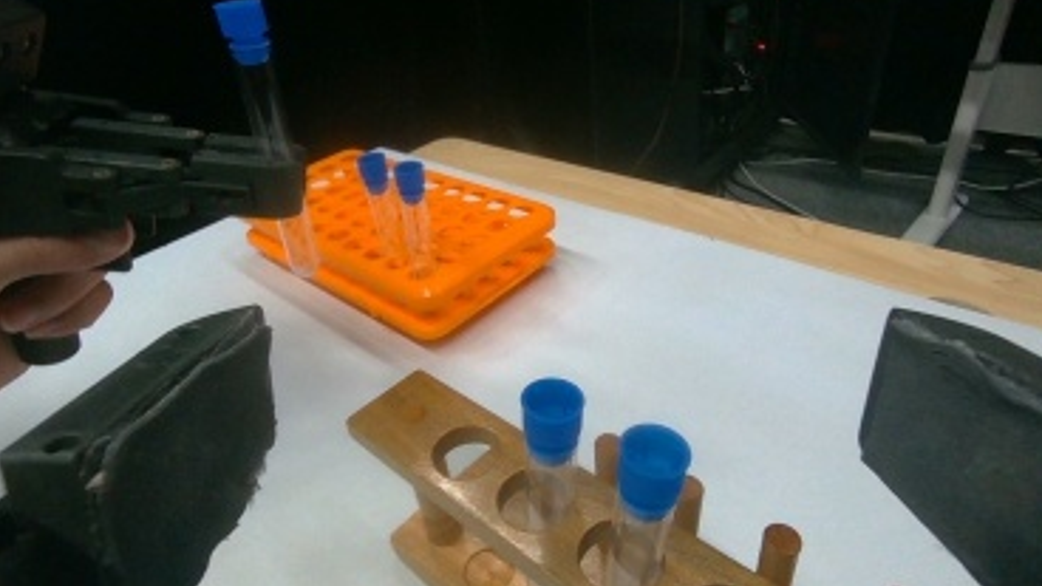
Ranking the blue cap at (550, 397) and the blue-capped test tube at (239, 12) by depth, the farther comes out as the blue-capped test tube.
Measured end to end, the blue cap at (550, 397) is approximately 2 cm.
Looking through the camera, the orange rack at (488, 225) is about 41 cm away.
